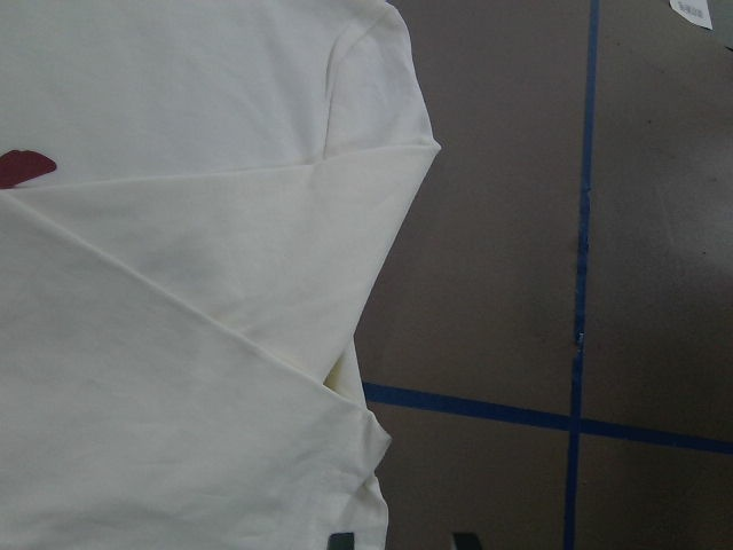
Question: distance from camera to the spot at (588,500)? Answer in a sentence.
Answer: From the viewpoint of this photo, the spot at (588,500) is 35.7 cm away.

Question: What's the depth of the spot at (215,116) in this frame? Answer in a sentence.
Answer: In this image, the depth of the spot at (215,116) is roughly 27.5 cm.

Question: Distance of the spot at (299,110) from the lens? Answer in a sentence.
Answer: The spot at (299,110) appears at a camera distance of 29.8 cm.

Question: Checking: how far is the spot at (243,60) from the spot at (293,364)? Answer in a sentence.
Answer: The vector from the spot at (243,60) to the spot at (293,364) has a length of 16.5 cm.

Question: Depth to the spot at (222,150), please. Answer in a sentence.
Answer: The spot at (222,150) lies at roughly 27.4 cm from the camera.

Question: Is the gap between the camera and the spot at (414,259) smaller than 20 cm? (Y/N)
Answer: N

